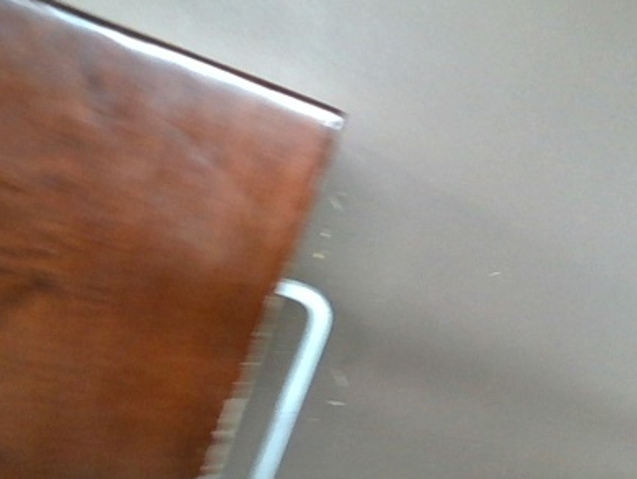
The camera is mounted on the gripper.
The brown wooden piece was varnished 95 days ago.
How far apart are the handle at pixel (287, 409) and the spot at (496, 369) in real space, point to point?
~0.178 m.
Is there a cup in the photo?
No, there is no cup in the photo.
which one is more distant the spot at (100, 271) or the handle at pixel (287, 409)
The handle at pixel (287, 409).
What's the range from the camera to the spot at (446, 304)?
~0.514 m.
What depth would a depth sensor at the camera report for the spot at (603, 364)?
~0.533 m.
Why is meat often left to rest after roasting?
Resting lets the meat hold on to more of its juices when it is cut.
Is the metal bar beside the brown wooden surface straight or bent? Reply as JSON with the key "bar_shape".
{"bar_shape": "bent"}
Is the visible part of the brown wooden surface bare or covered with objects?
The visible part of the brown wooden surface is bare.
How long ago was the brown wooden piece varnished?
The brown wooden piece was varnished 95 days ago.
